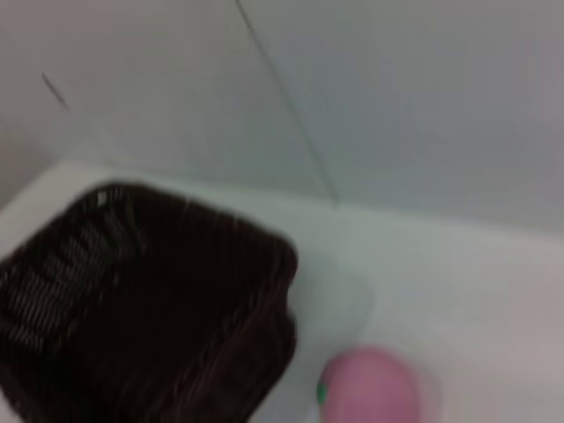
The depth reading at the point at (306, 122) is 50 cm.
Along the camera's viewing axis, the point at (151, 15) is 48 cm out.
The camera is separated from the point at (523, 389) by 38 cm.
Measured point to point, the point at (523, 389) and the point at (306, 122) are 28 cm apart.
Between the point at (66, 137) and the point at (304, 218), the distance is 43 cm.
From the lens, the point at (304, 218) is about 60 cm away.
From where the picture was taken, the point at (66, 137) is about 81 cm away.
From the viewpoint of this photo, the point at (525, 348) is 40 cm away.
